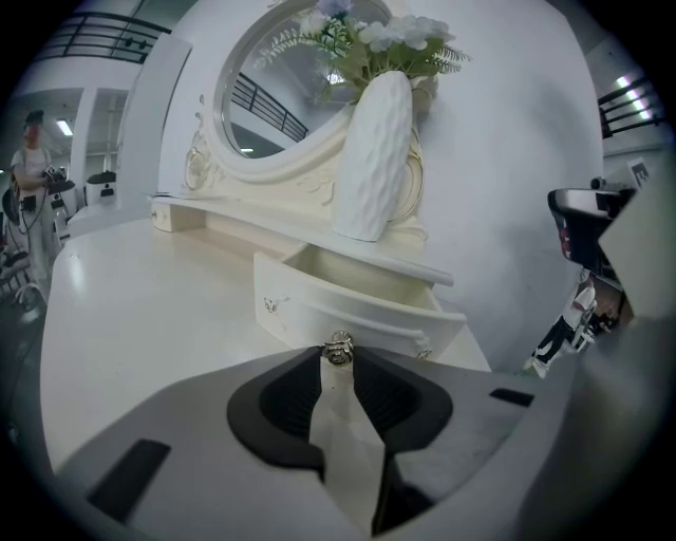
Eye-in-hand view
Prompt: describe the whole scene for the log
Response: A gripper with black-padded jaws holds a small ornate metallic item in front of an open drawer on a cream vanity. A textured white vase of pale flowers stands on the shelf in front of a round mirror. Behind it is a bright indoor space with dark railings, people and equipment.

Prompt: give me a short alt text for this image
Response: Wrist-camera view of a gripper at a cream vanity, with an ornate mirror and a vase of flowers behind it.

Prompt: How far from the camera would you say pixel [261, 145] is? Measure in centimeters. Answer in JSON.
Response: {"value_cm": 29.9}

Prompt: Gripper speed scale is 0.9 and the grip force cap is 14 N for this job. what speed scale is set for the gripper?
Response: The gripper speed scale is set to 0.9.

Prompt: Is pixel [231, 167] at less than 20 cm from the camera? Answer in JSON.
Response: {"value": false}

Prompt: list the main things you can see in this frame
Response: A cream dressing table with an open drawer, a round mirror, a white vase with artificial-looking flowers, the gripper jaws holding a small metallic ornate item, and people and equipment in the background.

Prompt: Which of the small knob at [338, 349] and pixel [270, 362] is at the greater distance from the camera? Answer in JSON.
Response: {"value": "small knob at [338, 349]"}

